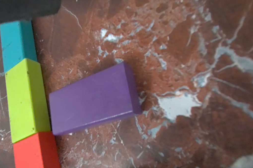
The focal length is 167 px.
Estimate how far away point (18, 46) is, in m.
0.144
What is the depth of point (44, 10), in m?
0.077
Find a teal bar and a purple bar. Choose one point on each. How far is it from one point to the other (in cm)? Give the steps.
Teal bar: pixel (17, 44), depth ~ 14.5 cm
Purple bar: pixel (94, 99), depth ~ 10.2 cm
Difference in the image plane ~ 8.5 cm
Depth difference = 14.5 - 10.2 = 4.3 cm
Straight-line distance = sqrt(difference in the image plane**2 + depth difference**2) = sqrt(8.5**2 + 4.3**2) = 9.5 cm
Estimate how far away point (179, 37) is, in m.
0.097
